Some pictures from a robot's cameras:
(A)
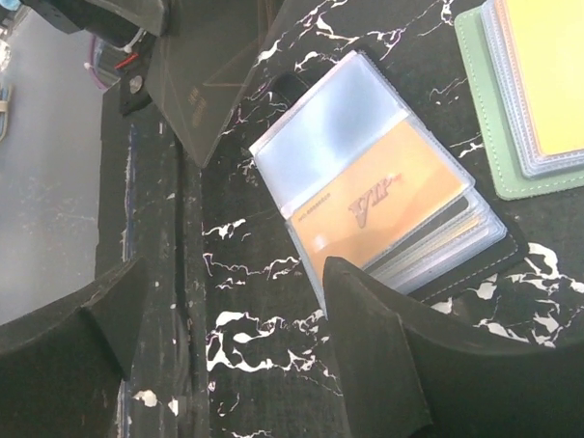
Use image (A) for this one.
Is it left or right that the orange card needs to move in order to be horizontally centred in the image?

left

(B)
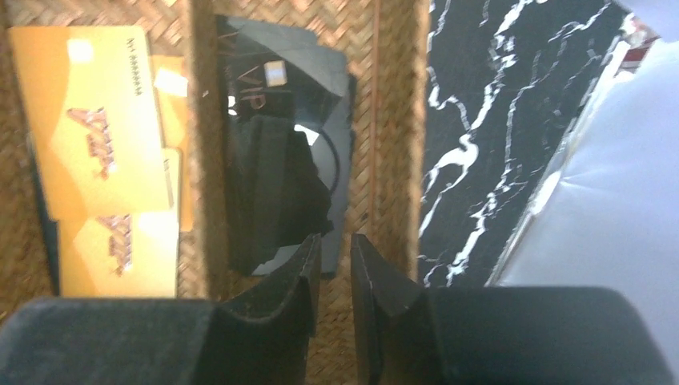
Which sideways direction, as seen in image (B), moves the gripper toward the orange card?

left

